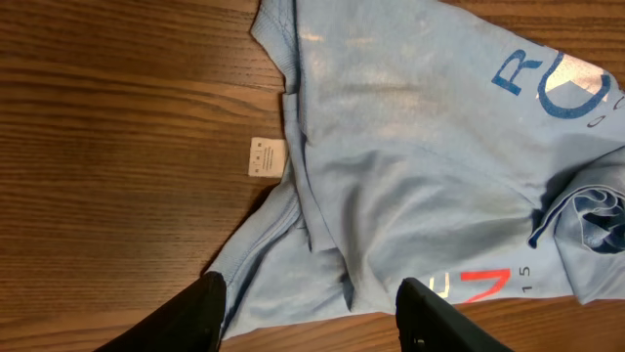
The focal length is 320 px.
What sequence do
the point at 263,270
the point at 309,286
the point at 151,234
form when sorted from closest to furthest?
the point at 151,234
the point at 263,270
the point at 309,286

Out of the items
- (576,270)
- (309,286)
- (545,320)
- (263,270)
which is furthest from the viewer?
(545,320)

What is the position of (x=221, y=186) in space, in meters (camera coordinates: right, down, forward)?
(-0.060, 0.006, 0.207)

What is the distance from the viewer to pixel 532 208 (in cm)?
27.8

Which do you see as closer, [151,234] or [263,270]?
[151,234]

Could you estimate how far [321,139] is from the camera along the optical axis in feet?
0.689

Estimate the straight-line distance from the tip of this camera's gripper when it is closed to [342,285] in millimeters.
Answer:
171

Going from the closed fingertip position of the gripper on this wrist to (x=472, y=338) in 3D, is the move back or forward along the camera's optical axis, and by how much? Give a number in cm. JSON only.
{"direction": "back", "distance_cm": 3.6}

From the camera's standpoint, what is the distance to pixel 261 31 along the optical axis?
0.587ft

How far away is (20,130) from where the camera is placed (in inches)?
6.68

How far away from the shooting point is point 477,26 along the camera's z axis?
210 millimetres

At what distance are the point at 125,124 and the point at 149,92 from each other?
0.078ft

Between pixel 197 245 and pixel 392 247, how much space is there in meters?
0.138

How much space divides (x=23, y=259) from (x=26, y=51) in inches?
4.87

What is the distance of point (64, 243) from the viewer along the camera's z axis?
19.6 cm

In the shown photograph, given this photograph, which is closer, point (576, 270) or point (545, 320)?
point (576, 270)

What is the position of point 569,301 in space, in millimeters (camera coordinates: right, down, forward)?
(285, 139, 349)

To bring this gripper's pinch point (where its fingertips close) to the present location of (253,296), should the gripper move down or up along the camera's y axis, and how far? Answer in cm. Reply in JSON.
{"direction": "down", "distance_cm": 5.5}

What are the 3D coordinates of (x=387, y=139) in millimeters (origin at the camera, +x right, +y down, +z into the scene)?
(51, -26, 223)

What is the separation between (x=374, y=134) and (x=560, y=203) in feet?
0.581

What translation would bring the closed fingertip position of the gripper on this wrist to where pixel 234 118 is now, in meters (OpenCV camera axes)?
(-0.047, -0.069, 0.099)

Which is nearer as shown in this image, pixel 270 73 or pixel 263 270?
pixel 270 73

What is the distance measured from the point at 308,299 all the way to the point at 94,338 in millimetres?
155

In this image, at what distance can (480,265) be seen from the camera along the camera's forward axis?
279mm

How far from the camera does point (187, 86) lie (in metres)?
0.182

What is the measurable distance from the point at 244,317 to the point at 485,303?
0.240 metres

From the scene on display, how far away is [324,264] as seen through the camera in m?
0.245
